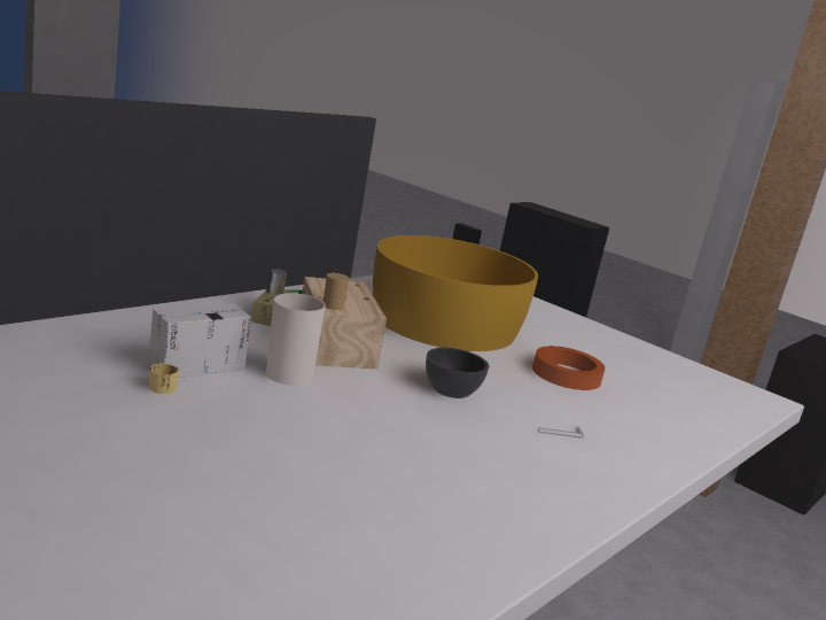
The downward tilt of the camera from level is 18°.
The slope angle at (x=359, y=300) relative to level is 1°.
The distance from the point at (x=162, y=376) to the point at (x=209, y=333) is 8.2 centimetres.
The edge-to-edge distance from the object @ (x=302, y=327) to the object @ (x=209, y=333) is 2.4 centimetres.
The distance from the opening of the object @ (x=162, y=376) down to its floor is 1.8 centimetres.
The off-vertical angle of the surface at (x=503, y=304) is 2°.
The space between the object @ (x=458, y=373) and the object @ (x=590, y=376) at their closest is 12.3 centimetres.
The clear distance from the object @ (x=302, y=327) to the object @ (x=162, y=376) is 11.4 centimetres.
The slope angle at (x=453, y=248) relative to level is 89°.
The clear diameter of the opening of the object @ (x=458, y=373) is 7.3 centimetres.
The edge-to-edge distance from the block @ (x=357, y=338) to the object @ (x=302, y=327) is 1.8 centimetres.
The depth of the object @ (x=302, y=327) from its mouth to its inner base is 9.2 centimetres.
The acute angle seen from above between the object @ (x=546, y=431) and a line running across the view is 4°.
